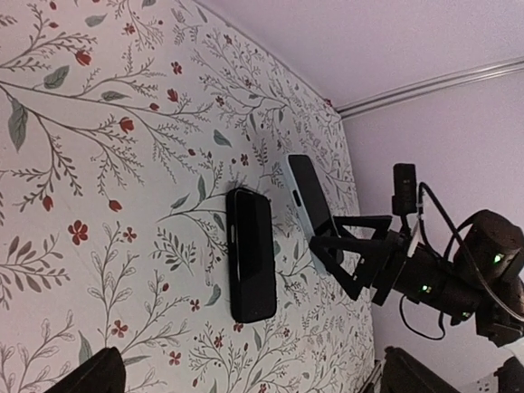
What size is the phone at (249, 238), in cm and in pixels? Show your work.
Real span ≈ 15.0 cm
Edges: (247, 190), (254, 321)
Span in the image = sqrt((254 - 247)^2 + (321 - 190)^2) = 131 px
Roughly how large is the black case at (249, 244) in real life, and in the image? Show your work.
Real span ≈ 15.0 cm
Edges: (247, 190), (254, 321)
Span in the image = sqrt((254 - 247)^2 + (321 - 190)^2) = 131 px
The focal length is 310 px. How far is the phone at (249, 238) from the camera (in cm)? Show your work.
Distance from the camera = focal length * real span / span in the image = 310 * 15.0 / 131 = 35.5 cm
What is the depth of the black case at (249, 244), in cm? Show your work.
Distance from the camera = focal length * real span / span in the image = 310 * 15.0 / 131 = 35.5 cm
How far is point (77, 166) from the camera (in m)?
0.206
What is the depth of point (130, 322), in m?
0.220
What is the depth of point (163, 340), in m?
0.241
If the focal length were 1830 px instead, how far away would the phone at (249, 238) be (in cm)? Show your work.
Distance from the camera = focal length * real span / span in the image = 1830 * 15.0 / 131 = 209.5 cm
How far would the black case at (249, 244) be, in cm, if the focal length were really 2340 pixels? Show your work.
Distance from the camera = focal length * real span / span in the image = 2340 * 15.0 / 131 = 267.9 cm
